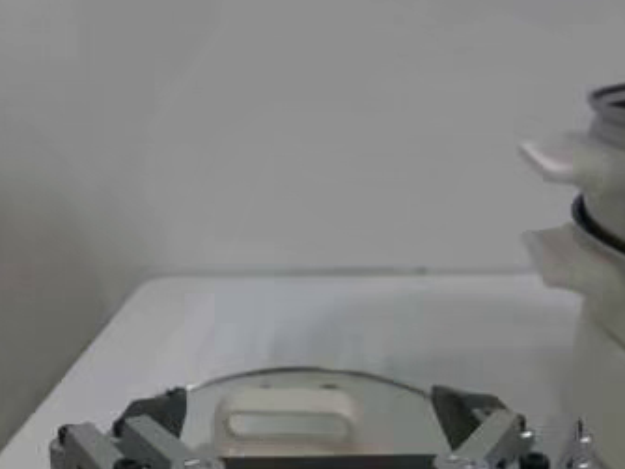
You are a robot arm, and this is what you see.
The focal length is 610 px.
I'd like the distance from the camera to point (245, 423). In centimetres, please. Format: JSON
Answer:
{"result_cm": 36}
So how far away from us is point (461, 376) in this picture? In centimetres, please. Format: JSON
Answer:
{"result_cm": 49}
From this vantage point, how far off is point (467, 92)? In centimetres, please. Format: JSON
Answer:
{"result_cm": 64}
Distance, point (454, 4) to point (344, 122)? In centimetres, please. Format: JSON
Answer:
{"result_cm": 16}
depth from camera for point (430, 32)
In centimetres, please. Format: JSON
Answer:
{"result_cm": 62}
